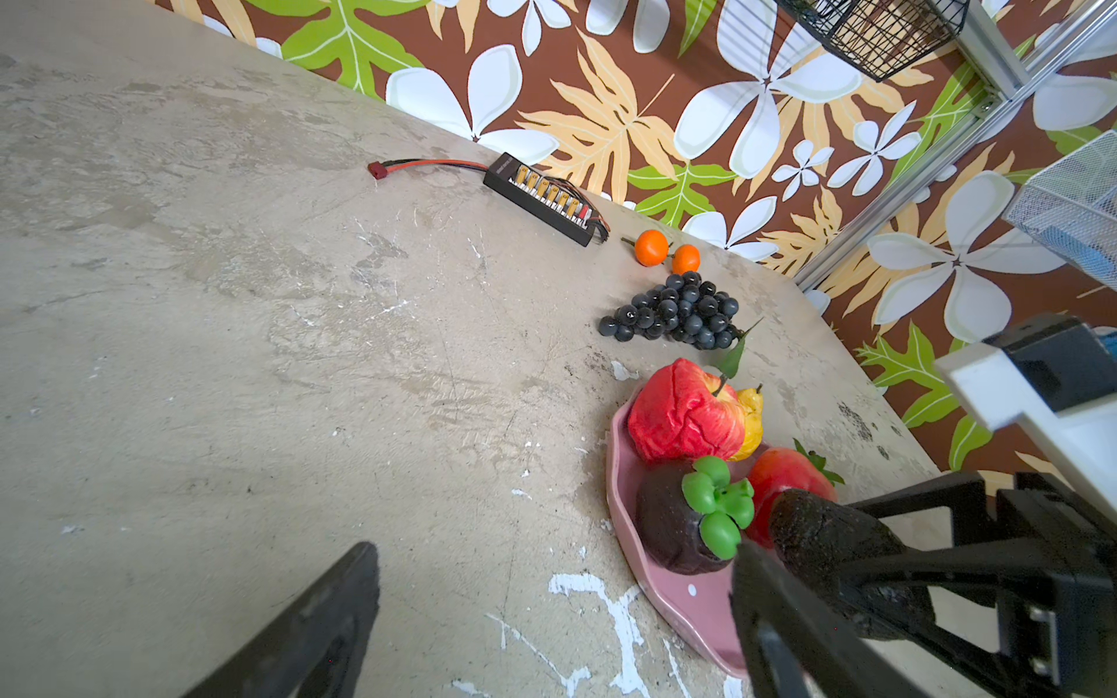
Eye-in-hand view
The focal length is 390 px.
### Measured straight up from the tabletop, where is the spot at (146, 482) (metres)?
0.000

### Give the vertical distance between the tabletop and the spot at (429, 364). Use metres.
0.000

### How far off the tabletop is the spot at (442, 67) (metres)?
0.046

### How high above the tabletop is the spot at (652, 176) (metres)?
0.041

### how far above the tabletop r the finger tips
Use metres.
0.121

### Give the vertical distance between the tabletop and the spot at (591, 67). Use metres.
0.123

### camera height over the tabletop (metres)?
0.213

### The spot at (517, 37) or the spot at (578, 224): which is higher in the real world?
spot at (517, 37)

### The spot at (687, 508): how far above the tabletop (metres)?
0.060

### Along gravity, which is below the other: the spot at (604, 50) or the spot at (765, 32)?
spot at (604, 50)

